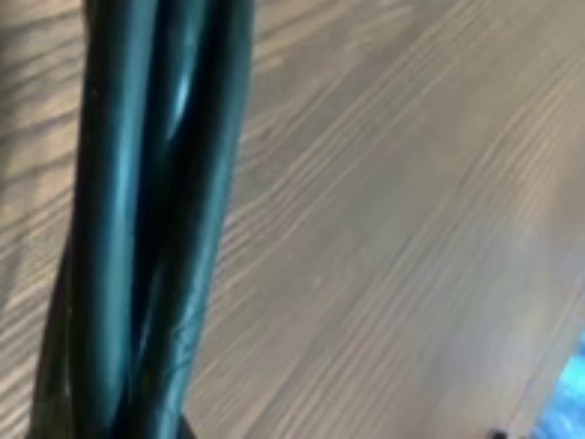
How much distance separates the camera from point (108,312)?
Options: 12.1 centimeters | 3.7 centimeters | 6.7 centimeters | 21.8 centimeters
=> 6.7 centimeters
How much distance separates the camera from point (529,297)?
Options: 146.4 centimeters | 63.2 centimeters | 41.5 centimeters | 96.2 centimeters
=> 63.2 centimeters
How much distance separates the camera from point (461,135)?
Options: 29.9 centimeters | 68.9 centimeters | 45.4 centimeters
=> 45.4 centimeters
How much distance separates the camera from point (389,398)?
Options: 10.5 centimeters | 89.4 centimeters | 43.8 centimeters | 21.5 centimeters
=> 43.8 centimeters
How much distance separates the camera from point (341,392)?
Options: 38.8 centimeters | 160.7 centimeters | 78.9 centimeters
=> 38.8 centimeters
